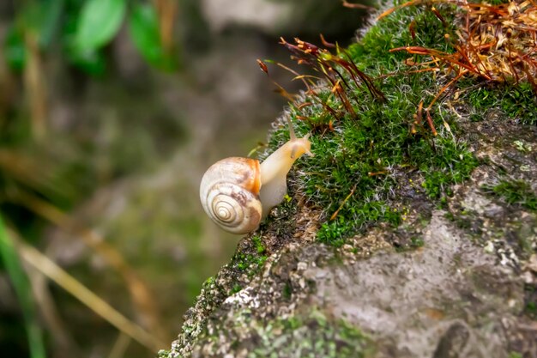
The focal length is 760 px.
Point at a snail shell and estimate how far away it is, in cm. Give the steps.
Pixel: (232, 194)
Edge pixels: (228, 158), (238, 233)
Span in the image = √((238 − 228)² + (233 − 158)²) = 76 px
Physical span ≈ 1.3 cm
Depth = focal length × physical span ÷ span in the image = 760 × 1.3 ÷ 76 = 13.0 cm
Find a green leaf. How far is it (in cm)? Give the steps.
Pixel: (148, 37)
Edge pixels: (135, 5), (165, 69)
Span in the image = √((165 − 135)² + (69 − 5)²) = 71 px
Physical span ≈ 2.1 cm
Depth = focal length × physical span ÷ span in the image = 760 × 2.1 ÷ 71 = 22.5 cm
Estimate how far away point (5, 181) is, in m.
0.265
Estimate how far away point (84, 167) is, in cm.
27.6
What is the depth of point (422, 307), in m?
0.110
